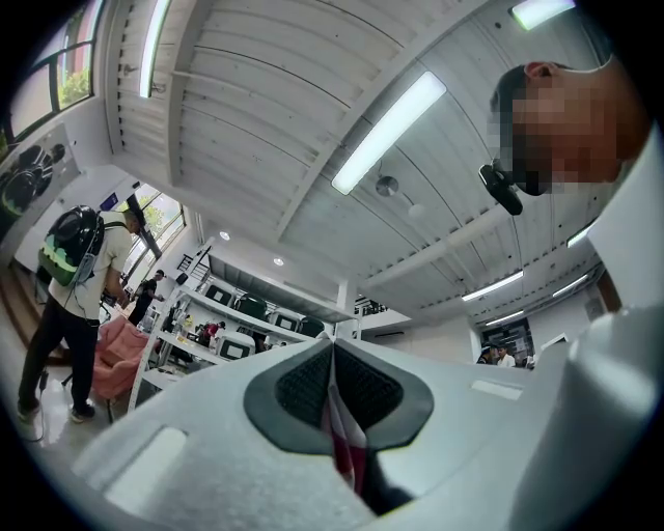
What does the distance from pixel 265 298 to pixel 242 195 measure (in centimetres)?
155.5

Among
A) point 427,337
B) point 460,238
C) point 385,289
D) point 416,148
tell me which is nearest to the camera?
point 416,148

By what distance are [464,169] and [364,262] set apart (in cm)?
208.6

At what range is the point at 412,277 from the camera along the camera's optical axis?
9.790 feet

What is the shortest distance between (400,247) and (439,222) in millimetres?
700

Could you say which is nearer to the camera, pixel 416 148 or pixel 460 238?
pixel 416 148

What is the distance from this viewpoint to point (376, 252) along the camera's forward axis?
8.515 feet

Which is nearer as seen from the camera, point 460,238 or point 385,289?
point 460,238

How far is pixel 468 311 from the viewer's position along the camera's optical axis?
3.714 metres

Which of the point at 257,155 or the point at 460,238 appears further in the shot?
the point at 460,238

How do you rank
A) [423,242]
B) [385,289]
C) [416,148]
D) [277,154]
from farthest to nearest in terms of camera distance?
[385,289] > [423,242] > [277,154] > [416,148]

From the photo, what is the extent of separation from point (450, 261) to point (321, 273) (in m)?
2.396

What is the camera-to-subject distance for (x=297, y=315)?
1769 millimetres

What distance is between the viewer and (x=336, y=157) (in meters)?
1.504

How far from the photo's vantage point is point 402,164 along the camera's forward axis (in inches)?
56.49

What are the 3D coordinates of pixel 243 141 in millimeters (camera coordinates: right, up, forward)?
(-1032, 1432, 1420)

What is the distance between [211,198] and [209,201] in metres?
0.077

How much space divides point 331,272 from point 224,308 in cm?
190.4

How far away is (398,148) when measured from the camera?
132.0 centimetres

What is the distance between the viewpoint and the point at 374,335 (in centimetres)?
605.6

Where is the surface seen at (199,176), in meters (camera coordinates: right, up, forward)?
(-2.042, 1.347, 1.822)

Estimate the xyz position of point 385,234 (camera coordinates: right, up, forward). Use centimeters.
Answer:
(80.6, 42.7, 225.4)

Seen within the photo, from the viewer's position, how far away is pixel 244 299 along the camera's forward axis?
1.511 m
